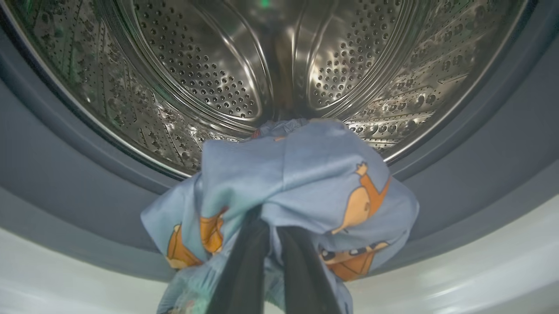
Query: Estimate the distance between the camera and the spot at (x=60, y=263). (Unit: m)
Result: 0.110 metres
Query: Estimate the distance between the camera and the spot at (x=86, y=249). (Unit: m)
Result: 0.112 metres
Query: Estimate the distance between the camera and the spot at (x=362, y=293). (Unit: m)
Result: 0.168 metres
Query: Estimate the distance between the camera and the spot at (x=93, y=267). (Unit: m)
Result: 0.117 metres
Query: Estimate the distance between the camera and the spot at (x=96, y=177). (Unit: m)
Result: 0.145 metres
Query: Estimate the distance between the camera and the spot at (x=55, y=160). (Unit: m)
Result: 0.126 metres
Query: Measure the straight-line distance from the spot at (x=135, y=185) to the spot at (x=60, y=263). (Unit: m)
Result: 0.066 metres
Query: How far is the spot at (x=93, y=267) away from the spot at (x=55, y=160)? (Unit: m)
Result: 0.069 metres
